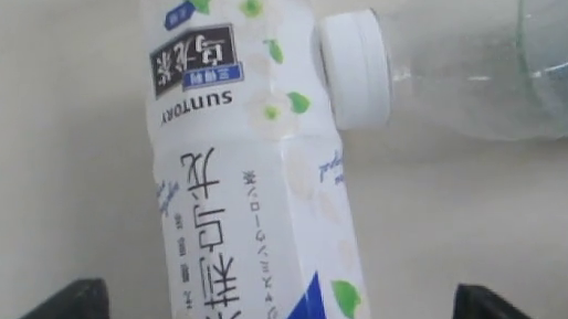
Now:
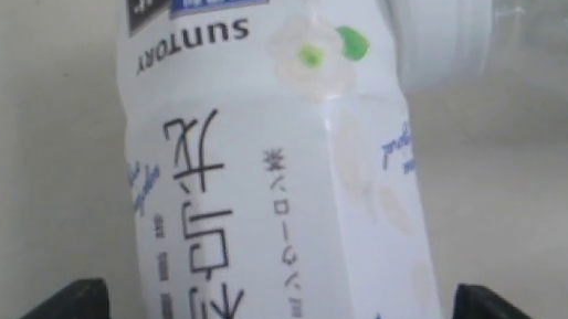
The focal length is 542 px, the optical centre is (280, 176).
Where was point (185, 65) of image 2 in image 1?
[193, 120]
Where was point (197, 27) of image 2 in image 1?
[199, 96]
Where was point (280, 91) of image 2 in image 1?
[252, 134]
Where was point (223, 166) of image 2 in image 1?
[219, 182]
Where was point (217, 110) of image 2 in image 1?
[213, 148]
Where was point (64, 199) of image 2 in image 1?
[103, 211]
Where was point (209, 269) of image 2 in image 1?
[211, 245]
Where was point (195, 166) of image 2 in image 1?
[201, 182]
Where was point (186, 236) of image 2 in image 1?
[196, 226]
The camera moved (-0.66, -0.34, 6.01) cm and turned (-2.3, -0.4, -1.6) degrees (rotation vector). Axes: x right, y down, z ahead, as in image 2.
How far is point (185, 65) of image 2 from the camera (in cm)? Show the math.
In image 1: (193, 120)
Lens distortion: small
Without the rotation = (193, 120) rotated by (2.3, 0.4, 1.6) degrees = (198, 96)
Shift in y = 96 − 65 = 31 px
Pixels from centre = 96 − 176 = -80 px
Depth = (focal length × move down − pixels from centre × move ahead) ÷ shift = (542 × (-0.34) − (-80) × 6.01) ÷ 31 = (-184.28 − (-480.8)) ÷ 31 = 296.52 ÷ 31 = 9.6 cm
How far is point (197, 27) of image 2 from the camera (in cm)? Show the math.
In image 1: (199, 96)
Lens distortion: small
Without the rotation = (199, 96) rotated by (2.3, 0.4, 1.6) degrees = (205, 72)
Shift in y = 72 − 27 = 45 px
Pixels from centre = 72 − 176 = -104 px
Depth = (focal length × move down − pixels from centre × move ahead) ÷ shift = (542 × (-0.34) − (-104) × 6.01) ÷ 45 = (-184.28 − (-625.04)) ÷ 45 = 440.76 ÷ 45 = 9.8 cm
